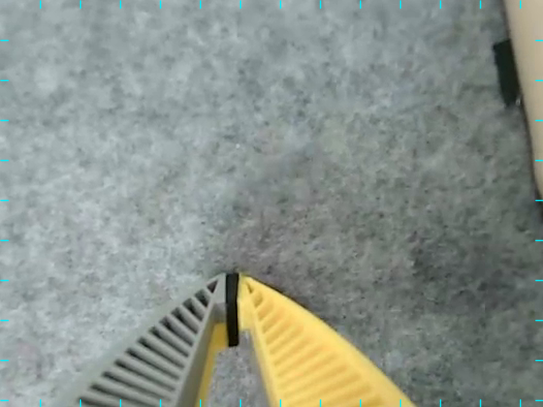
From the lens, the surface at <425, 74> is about 0.10m away.
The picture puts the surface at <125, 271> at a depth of 0.11m.
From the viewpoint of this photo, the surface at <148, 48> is 0.09m away.
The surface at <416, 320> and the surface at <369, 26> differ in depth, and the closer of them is the surface at <369, 26>.
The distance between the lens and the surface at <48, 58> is 0.09m.
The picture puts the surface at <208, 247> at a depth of 0.11m.
